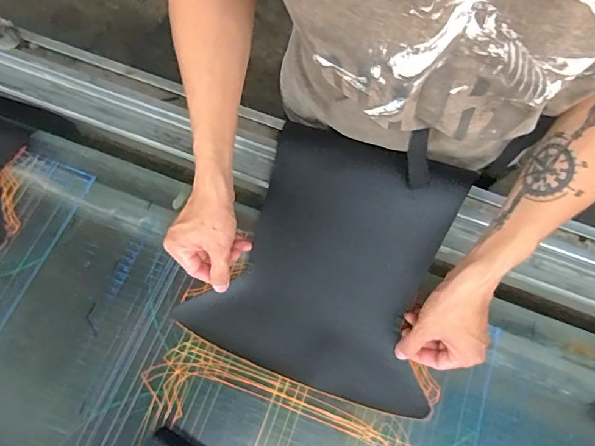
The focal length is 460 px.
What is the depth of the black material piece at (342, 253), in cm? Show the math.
Endpoints: (423, 133), (334, 395)
Physical size ≈ 33.9 cm
Size in the image = √((423 − 334)² + (395 − 133)²) = 277 px
Depth = focal length × physical size / size in the image = 460 × 33.9 / 277 = 56.3 cm
